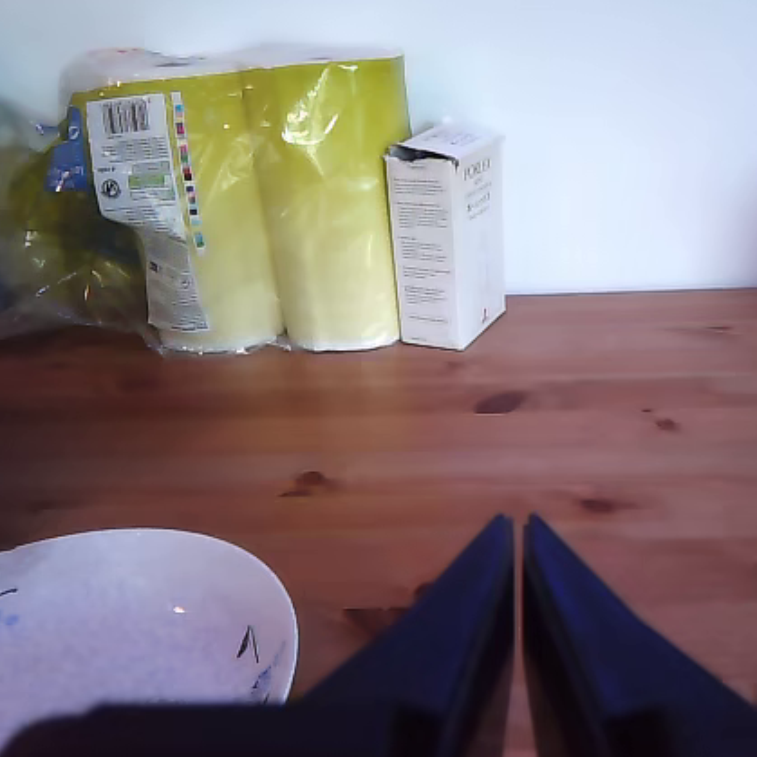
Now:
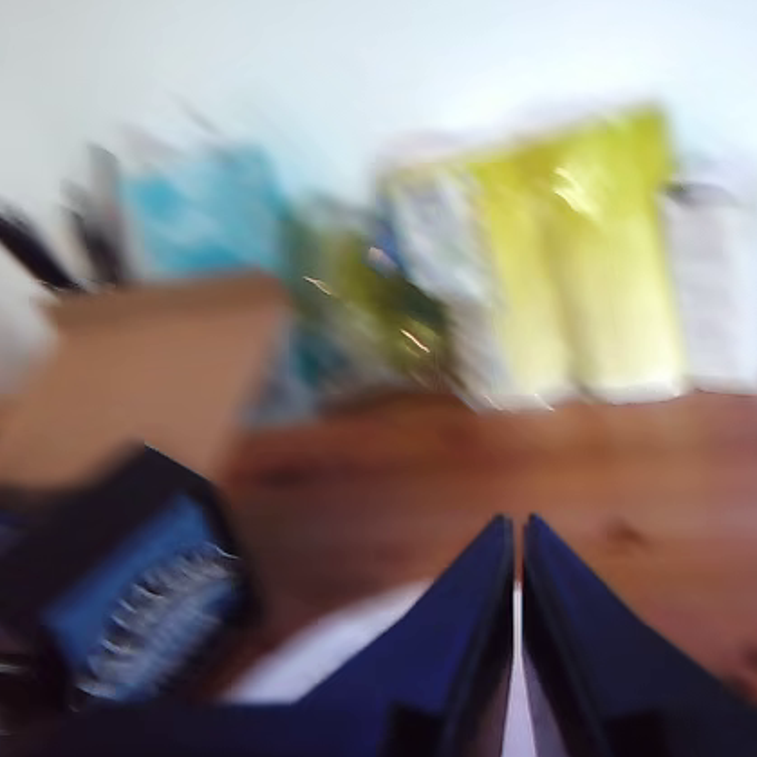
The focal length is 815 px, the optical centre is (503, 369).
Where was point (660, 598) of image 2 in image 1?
[346, 539]
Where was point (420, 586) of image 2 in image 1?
[78, 533]
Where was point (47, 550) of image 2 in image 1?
out of view
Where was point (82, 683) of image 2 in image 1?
out of view
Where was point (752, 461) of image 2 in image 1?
[450, 416]
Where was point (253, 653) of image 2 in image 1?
out of view
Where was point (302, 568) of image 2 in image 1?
out of view
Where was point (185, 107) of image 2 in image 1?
out of view
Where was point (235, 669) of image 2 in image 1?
out of view
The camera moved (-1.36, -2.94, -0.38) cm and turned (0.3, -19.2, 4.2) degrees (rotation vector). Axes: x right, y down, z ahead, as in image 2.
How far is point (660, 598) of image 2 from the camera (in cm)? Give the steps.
In image 1: (346, 539)
Lens distortion: small
Corrected for the turn = (346, 539) rotated by (-0.3, 19.2, -4.2) degrees = (635, 544)
Shift in y = 544 - 598 = -54 px
Pixels from centre = 544 - 369 = 175 px
Depth = (focal length * move down - pixels from centre * move ahead) / shift = (815 * (-2.94) - 175 * (-0.38)) / (-54) = (-2396.1 - (-66.5)) / (-54) = -2329.6 / (-54) = 43.1 cm
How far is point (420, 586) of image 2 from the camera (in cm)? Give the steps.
In image 1: (78, 533)
Lens distortion: small
Corrected for the turn = (78, 533) rotated by (-0.3, 19.2, -4.2) degrees = (395, 539)
Shift in y = 539 - 586 = -47 px
Pixels from centre = 539 - 369 = 170 px
Depth = (focal length * move down - pixels from centre * move ahead) / shift = (815 * (-2.94) - 170 * (-0.38)) / (-47) = (-2396.1 - (-64.6)) / (-47) = -2331.5 / (-47) = 49.6 cm
